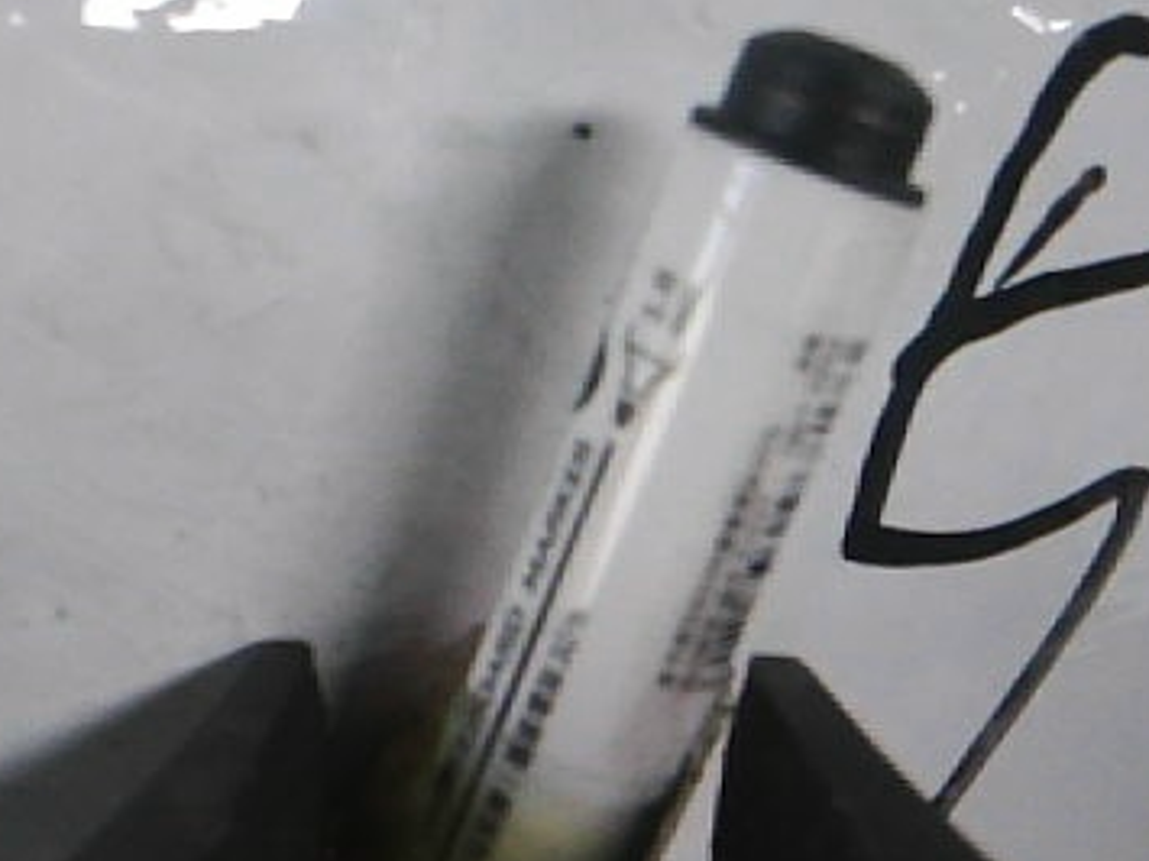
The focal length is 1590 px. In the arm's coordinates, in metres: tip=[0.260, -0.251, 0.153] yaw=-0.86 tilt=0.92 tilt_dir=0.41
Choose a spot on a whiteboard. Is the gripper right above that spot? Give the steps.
Whiteboard: pixel (56, 228)
Going straight down, the gripper lands at: (518, 771)
Offset right in the picture ≈ -0.040 m
Offset up in the picture ≈ 0.028 m
Picture right, in the arm's axes = (cos(yaw), sin(yaw)) = (cos(-0.86), sin(-0.86)) = (0.652, -0.758)
Picture up, in the arm's axes = (-sin(yaw), cos(yaw)) = (0.758, 0.652)
Move = offset right × picture right + offset up × picture up = -0.040 × (0.652, -0.758) + 0.028 × (0.758, 0.652) = (-0.005, 0.049) m
New position = tip + move = (0.260, -0.251) + (-0.005, 0.049) = (0.255, -0.202) m
Length of the move = √((-0.005)² + 0.049²) = 0.049 m
Lined up (within 0.02 m)? 0.049 ≥ 0.02, so no
